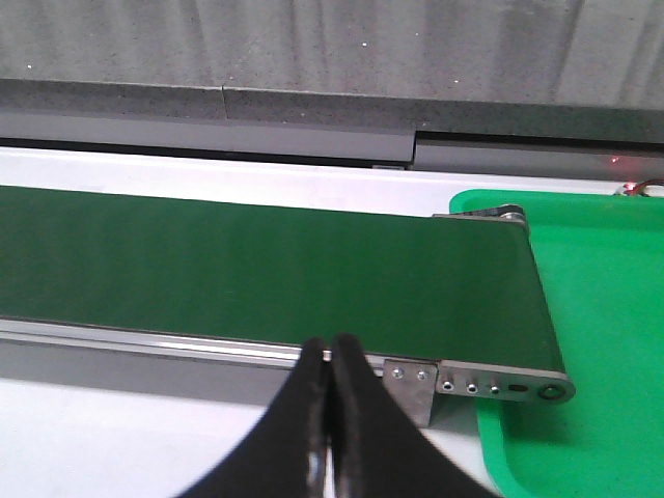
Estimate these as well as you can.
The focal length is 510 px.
How far is point <280, 144> from me, looking through this camera (inches)?

24.4

Is point <190, 227> nearer the camera than point <630, 148>, or is it the reverse?

point <190, 227>

point <526, 424> or point <275, 90> nearer to camera

point <526, 424>

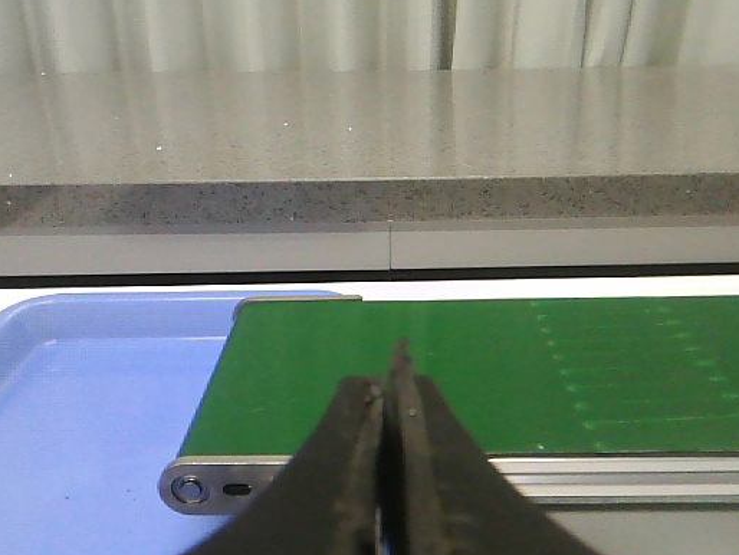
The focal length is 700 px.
How far is point <433, 518> from me, looking through this camera (inches)?

3.0

Is point <324, 338> nearer the camera than point <585, 265>, or is it the reverse?

point <324, 338>

point <275, 46> or point <89, 541> nearer to camera

point <89, 541>

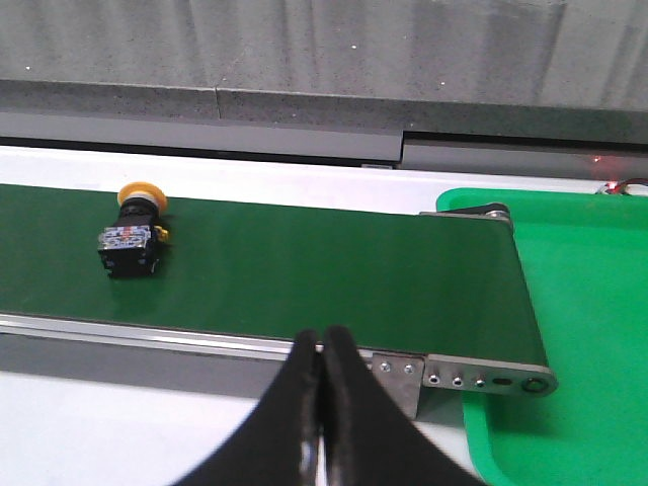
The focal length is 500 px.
How far is point <523, 329> from me, looking through this camera (inches)?

13.2

Is point <228, 89> nearer the camera than point <423, 460>, or is it the reverse?

point <423, 460>

point <182, 57> or point <442, 457> nearer to camera

point <442, 457>

